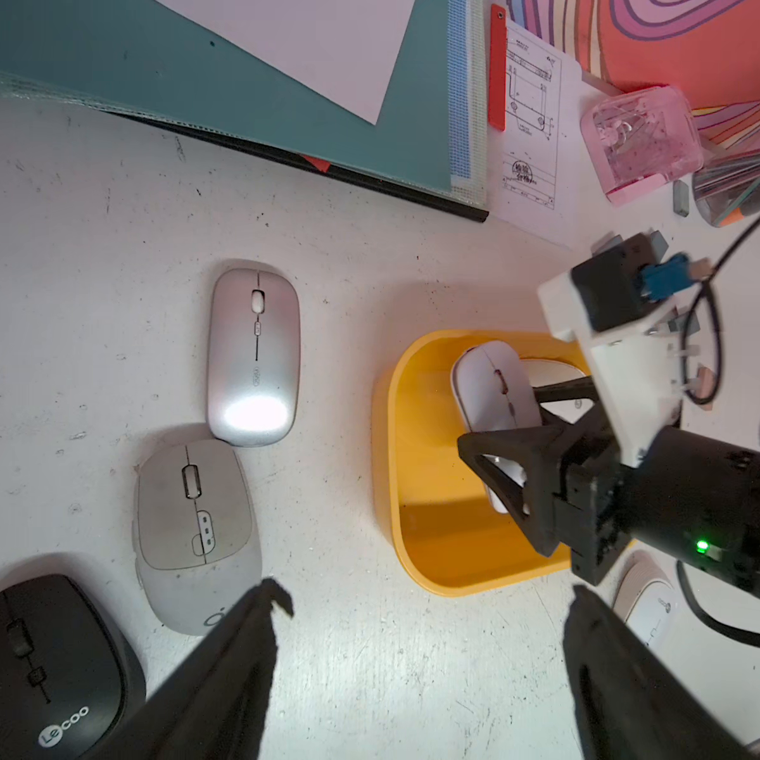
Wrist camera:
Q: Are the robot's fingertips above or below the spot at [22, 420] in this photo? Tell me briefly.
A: The robot's fingertips appear below the spot at [22, 420] in the photo.
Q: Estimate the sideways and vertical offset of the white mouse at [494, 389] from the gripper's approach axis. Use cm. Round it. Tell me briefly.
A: Move the gripper 5 cm right and 5 cm down.
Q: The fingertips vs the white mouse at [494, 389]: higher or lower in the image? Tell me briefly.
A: In the image, the fingertips appear lower than the white mouse at [494, 389].
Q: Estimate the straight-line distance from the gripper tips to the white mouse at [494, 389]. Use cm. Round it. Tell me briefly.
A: roughly 19 cm
